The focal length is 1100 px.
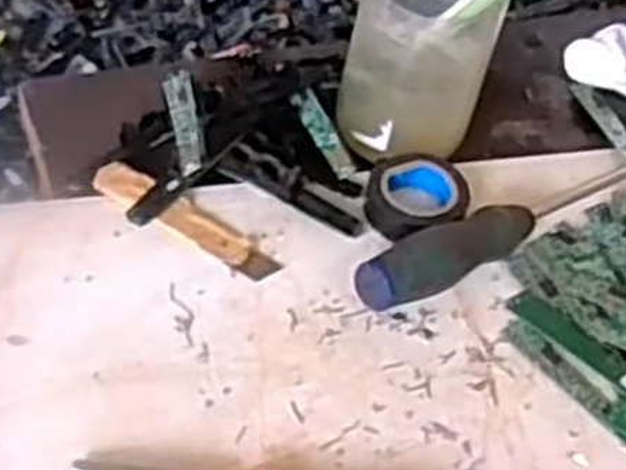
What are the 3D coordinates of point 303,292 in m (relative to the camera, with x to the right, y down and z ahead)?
(-0.005, 0.028, 0.536)

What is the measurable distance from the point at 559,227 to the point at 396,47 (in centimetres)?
12.8

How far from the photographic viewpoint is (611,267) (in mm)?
569

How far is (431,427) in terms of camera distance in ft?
1.631

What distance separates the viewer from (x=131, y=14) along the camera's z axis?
130.0 centimetres

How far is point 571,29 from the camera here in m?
0.721

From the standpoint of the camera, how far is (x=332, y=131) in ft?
1.981

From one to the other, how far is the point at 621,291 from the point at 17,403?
0.963 feet

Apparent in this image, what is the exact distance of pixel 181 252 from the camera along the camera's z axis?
1.754ft

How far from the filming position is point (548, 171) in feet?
2.061

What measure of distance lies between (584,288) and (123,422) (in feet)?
0.780

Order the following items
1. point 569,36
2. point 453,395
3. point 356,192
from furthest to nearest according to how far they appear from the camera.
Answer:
point 569,36 → point 356,192 → point 453,395

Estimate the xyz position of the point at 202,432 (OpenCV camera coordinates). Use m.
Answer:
(-0.047, 0.085, 0.471)

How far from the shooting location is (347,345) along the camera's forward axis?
51.8cm

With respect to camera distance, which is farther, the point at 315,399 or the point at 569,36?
the point at 569,36

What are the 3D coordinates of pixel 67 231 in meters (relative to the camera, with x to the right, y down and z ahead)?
(-0.119, -0.002, 0.528)

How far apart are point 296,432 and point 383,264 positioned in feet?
0.292

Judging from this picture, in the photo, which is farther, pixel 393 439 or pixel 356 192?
pixel 356 192

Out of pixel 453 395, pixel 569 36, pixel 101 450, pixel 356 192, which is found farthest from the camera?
pixel 569 36

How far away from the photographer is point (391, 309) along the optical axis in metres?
0.537

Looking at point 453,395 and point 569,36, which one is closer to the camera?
point 453,395

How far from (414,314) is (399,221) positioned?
0.053 m

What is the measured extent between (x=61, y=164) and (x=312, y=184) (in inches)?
5.20
